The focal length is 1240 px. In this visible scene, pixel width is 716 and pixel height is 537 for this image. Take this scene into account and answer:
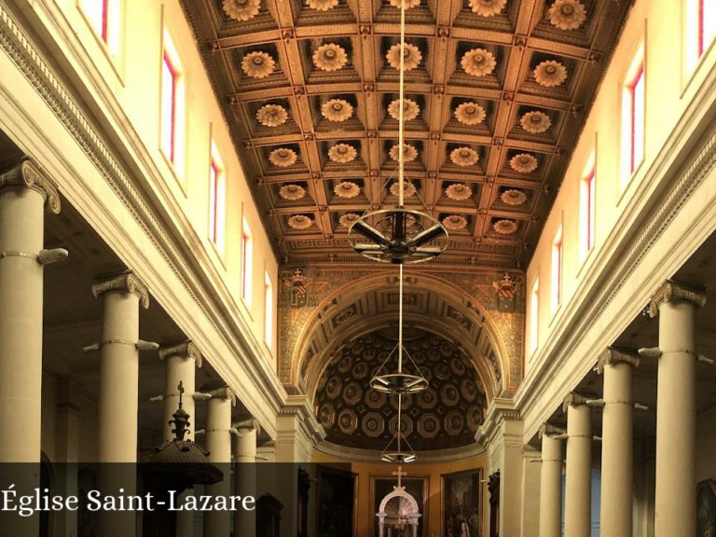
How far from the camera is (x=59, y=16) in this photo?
11507 mm

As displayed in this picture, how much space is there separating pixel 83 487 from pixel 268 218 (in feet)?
23.6

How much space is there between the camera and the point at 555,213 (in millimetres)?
25491

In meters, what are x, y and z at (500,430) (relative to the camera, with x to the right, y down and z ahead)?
(3.48, 3.95, 30.28)

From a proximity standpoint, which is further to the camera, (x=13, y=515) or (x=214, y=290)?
(x=214, y=290)

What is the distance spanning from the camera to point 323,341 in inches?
1303

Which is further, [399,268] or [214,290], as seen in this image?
[399,268]

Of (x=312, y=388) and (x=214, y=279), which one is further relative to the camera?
(x=312, y=388)

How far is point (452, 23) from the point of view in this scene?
19475mm

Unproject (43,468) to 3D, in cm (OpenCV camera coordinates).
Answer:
(-569, 362, 2256)

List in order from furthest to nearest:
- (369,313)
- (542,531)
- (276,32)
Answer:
(369,313), (542,531), (276,32)

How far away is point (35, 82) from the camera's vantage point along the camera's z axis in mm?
11393

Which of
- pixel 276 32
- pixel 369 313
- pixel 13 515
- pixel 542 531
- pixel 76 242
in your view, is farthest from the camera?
pixel 369 313

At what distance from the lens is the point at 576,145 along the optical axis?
22.8m

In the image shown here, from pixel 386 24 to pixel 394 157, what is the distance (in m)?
5.37

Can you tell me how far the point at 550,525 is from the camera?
2496 centimetres

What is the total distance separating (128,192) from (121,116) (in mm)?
1236

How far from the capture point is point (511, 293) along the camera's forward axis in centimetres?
2990

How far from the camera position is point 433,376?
129 ft

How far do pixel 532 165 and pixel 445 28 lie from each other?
18.4 ft

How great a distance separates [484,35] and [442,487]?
2299cm

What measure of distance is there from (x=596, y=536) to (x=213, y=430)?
13853 millimetres

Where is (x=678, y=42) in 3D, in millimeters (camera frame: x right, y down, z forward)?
(3803, -2685, 14673)
